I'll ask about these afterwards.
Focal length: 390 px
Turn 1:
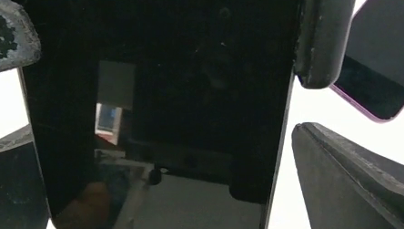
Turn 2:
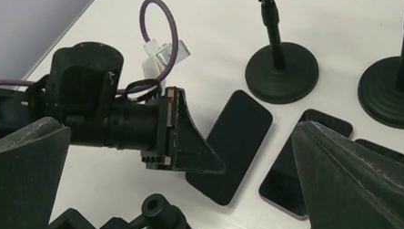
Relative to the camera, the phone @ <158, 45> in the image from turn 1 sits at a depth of 86 mm.
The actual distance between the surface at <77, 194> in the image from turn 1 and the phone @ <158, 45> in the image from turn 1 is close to 52 mm.
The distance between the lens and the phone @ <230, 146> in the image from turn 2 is 540 mm.
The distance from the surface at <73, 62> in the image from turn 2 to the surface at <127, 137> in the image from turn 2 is 112 mm.
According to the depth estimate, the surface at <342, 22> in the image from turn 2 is 641 mm from the camera.
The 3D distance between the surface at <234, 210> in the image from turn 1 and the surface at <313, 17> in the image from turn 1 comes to 56 mm.
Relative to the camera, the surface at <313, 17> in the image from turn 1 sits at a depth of 82 mm.
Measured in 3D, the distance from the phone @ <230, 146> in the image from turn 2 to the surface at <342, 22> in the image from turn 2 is 290 mm.
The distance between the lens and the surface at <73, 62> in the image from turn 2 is 388 mm.
